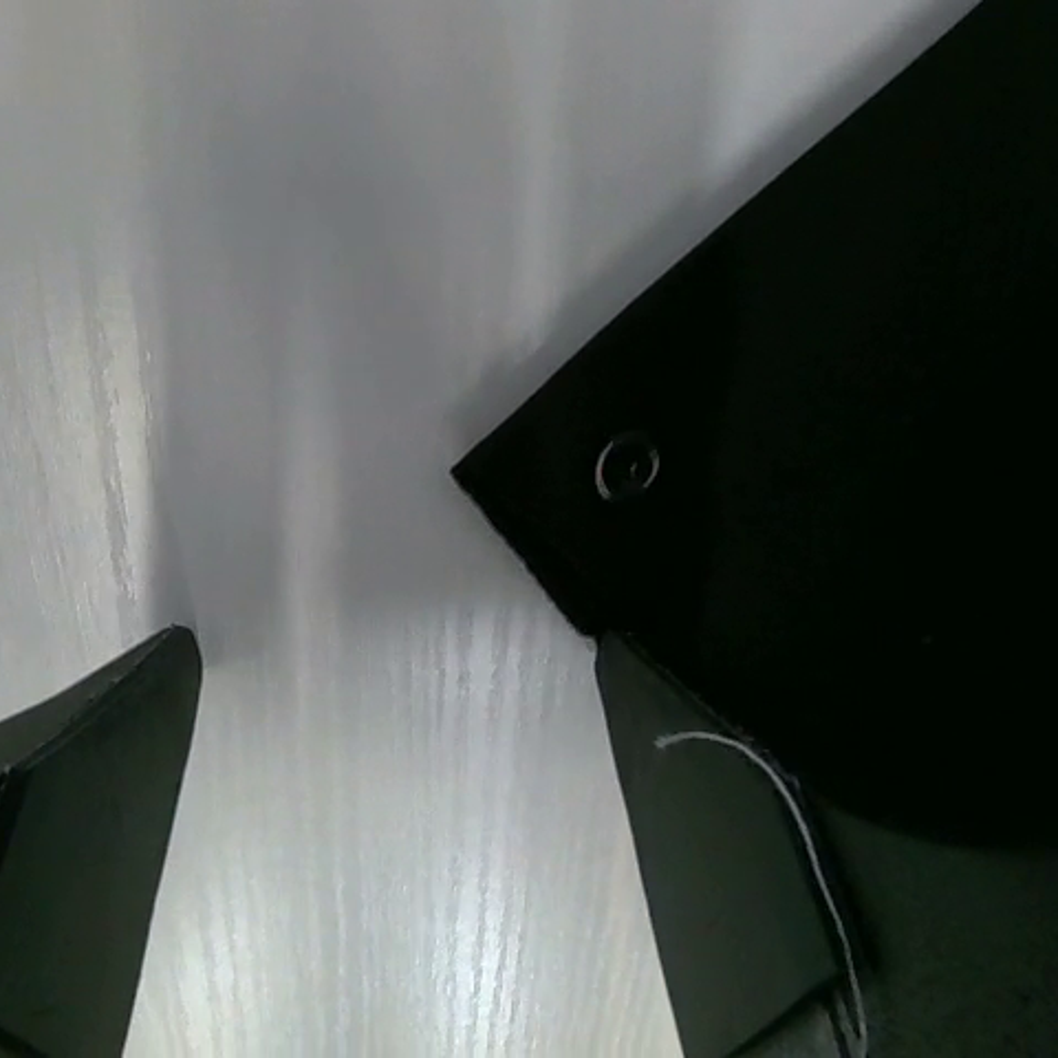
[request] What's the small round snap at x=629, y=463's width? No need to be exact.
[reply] 1 cm wide.
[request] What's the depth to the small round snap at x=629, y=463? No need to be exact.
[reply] The depth is 13 cm.
